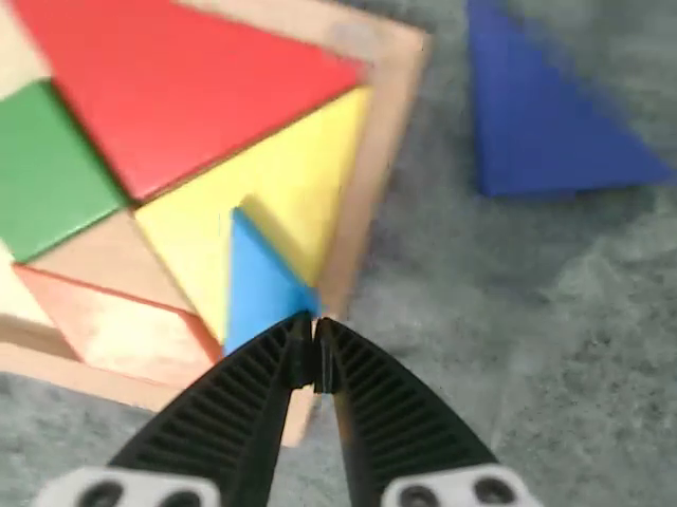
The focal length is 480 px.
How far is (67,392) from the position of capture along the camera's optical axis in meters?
0.152

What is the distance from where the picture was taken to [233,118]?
11.8 cm

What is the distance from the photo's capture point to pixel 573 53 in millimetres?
120

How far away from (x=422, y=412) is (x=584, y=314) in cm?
7.3

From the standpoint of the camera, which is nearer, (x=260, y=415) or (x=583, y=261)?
(x=260, y=415)

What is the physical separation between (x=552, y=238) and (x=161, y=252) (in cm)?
10.9

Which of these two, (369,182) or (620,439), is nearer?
(369,182)

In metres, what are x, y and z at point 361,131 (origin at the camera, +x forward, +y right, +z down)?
(0.119, 0.003, -0.030)

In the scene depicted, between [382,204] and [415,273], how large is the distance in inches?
0.88

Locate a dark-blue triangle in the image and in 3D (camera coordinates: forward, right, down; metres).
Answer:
[541, 117], at (0.117, 0.047, -0.033)

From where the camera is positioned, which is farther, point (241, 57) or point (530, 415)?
point (530, 415)

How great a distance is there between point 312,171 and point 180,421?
2.59 inches

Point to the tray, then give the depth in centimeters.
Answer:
(385, 127), 11.8 centimeters

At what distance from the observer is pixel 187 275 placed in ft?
0.438

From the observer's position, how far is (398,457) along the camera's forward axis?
0.082 metres

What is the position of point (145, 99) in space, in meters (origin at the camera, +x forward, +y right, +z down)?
(0.117, -0.050, -0.038)

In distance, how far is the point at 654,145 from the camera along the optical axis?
12.5 centimetres

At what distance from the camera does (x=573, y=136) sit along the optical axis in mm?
118

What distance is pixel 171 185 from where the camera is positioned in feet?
0.407
